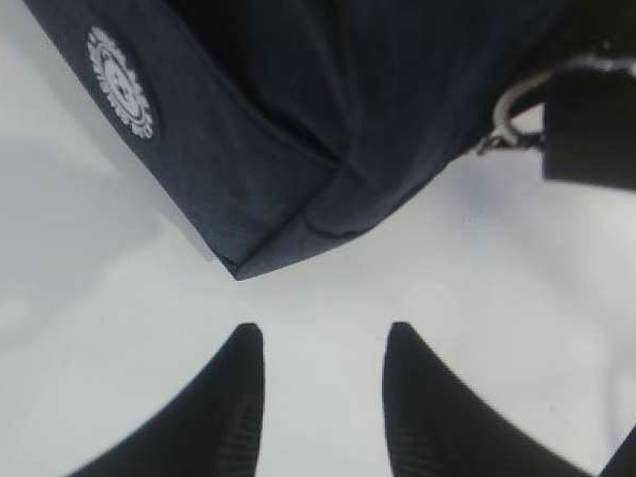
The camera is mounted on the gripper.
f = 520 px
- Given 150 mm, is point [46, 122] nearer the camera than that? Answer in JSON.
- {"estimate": false}
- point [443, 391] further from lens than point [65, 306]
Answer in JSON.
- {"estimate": false}
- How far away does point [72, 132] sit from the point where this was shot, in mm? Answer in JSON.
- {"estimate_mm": 213}
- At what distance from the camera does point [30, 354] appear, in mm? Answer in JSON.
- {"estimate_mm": 206}
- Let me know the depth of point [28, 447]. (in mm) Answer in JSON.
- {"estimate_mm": 203}
